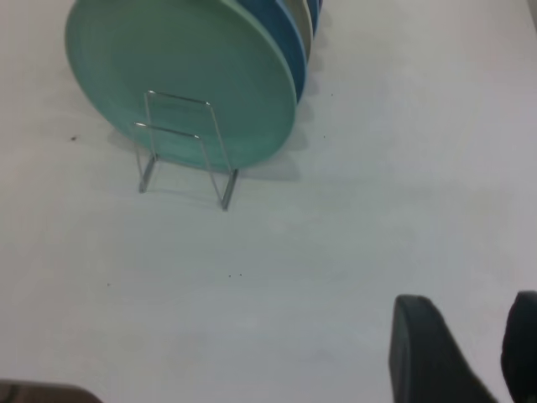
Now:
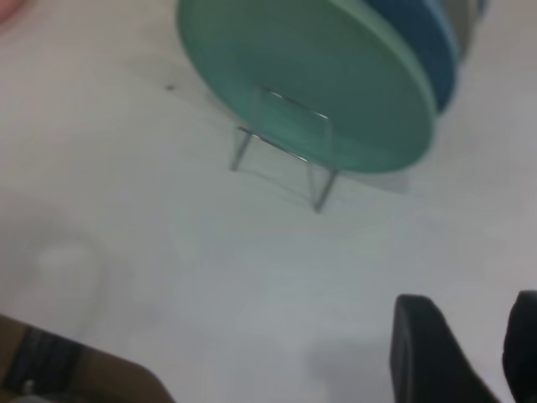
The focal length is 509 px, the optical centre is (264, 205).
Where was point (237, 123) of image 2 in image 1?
[139, 153]
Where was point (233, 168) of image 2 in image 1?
[141, 190]
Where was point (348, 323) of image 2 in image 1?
[272, 295]
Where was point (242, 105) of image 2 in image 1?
[140, 131]
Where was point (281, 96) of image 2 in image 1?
[171, 110]
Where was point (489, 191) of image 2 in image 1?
[366, 164]
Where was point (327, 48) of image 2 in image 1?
[194, 40]
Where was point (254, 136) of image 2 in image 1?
[158, 160]
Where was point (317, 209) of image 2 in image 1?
[224, 209]
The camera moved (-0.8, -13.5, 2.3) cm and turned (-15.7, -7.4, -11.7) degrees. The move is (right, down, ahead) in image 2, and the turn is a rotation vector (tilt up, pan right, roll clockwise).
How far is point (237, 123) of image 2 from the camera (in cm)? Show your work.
Match in image 1: (139, 153)
Lens distortion: small
With the camera's turn undone = (139, 153) rotated by (15.7, 7.4, 11.7) degrees = (229, -12)
Parallax in y = -12 − 123 = -135 px
Pixels from centre = -12 − 205 = -217 px
Depth = (focal length × move down − pixels from centre × move ahead) ÷ parallax = (509 × (-13.5) − (-217) × 2.3) ÷ (-135) = (-6871.5 − (-499.1)) ÷ (-135) = -6372.4 ÷ (-135) = 47.2 cm
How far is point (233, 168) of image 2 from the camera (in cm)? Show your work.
Match in image 1: (141, 190)
Lens distortion: small
With the camera's turn undone = (141, 190) rotated by (15.7, 7.4, 11.7) degrees = (224, 29)
Parallax in y = 29 − 168 = -139 px
Pixels from centre = 29 − 205 = -176 px
Depth = (focal length × move down − pixels from centre × move ahead) ÷ parallax = (509 × (-13.5) − (-176) × 2.3) ÷ (-139) = (-6871.5 − (-404.8)) ÷ (-139) = -6466.7 ÷ (-139) = 46.5 cm
